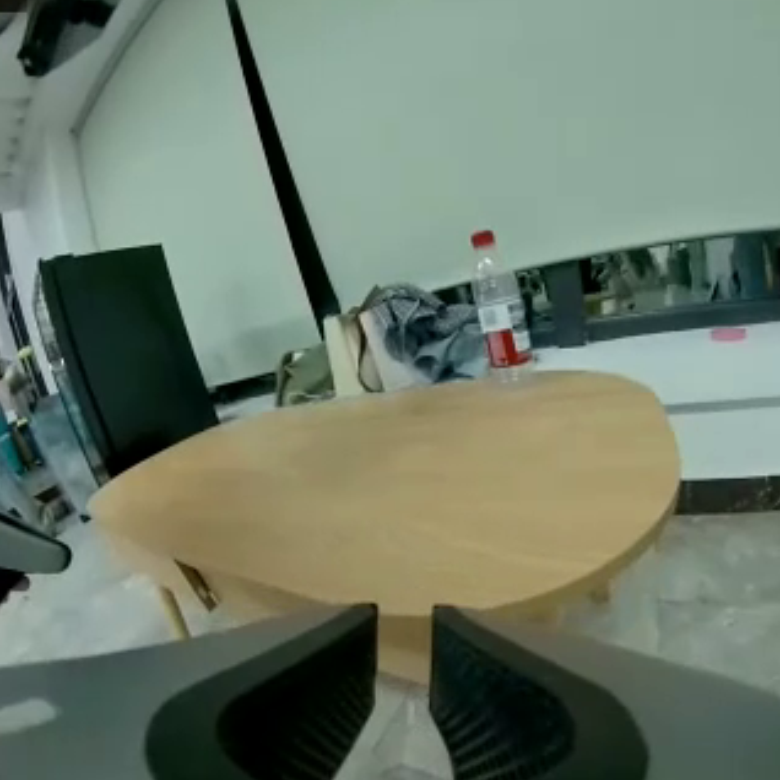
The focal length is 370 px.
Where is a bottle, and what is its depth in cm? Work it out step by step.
Position in the image: (501, 307)
Edge pixels: (485, 230), (514, 374)
Span in the image = √((514 - 485)² + (374 - 230)²) = 147 px
True span ≈ 20.1 cm
Distance = focal length · true span / span in the image = 370 · 20.1 / 147 = 50.6 cm
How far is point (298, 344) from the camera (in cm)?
139.3
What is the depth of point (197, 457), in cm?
67.5
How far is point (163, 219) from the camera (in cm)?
149.6
